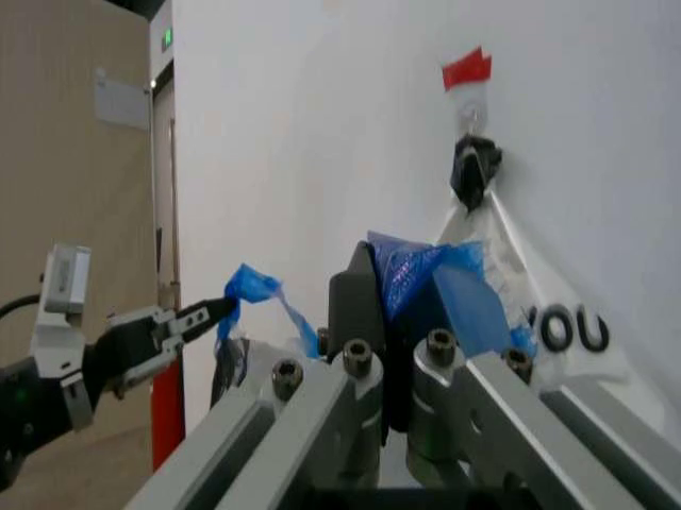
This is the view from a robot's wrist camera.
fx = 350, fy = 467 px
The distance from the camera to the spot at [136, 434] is 193.5 centimetres.
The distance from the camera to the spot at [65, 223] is 178.0 centimetres.
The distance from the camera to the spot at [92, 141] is 189.4 centimetres.
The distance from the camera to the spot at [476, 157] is 39.6 centimetres.
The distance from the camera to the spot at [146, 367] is 30.7 centimetres.
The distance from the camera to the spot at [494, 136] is 40.0 centimetres.
